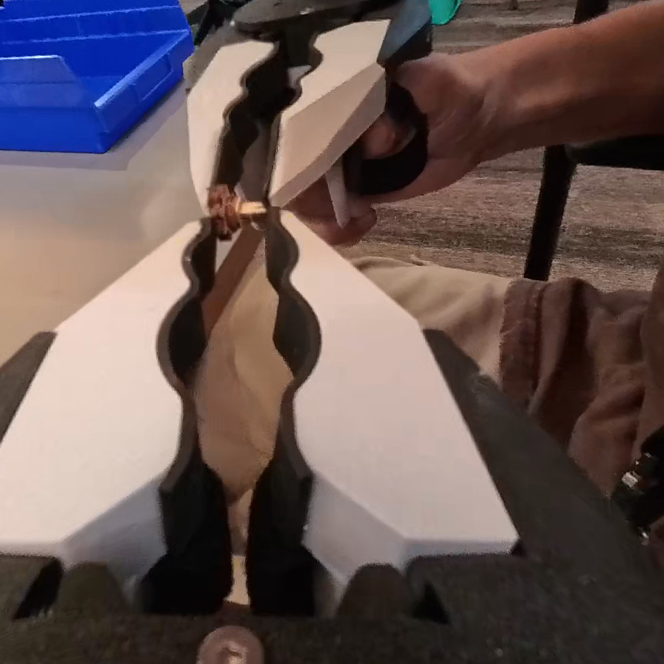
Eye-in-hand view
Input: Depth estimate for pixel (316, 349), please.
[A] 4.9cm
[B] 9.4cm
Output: [B] 9.4cm
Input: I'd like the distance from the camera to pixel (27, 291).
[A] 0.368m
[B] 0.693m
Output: [A] 0.368m
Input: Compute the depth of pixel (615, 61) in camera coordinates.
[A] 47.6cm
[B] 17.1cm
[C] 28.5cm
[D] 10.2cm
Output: [C] 28.5cm
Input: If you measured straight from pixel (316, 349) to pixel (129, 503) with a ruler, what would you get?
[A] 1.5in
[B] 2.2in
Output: [A] 1.5in
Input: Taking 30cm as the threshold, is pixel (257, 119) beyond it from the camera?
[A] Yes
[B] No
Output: [B] No
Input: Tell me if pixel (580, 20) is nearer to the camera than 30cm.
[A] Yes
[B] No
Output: [B] No
